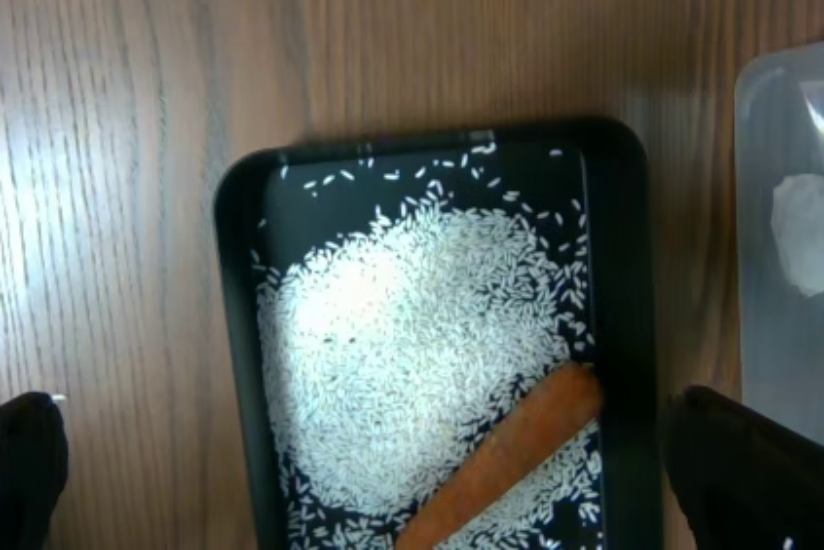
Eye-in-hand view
is the black tray at column 595, row 172 on the gripper's right side

Yes

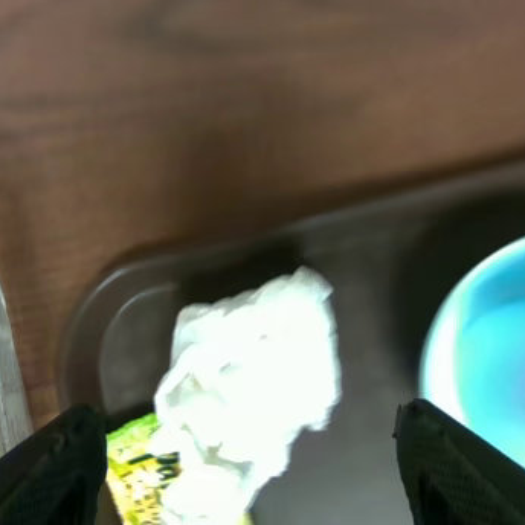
is the dark tray at column 392, row 248 on the gripper's right side

Yes

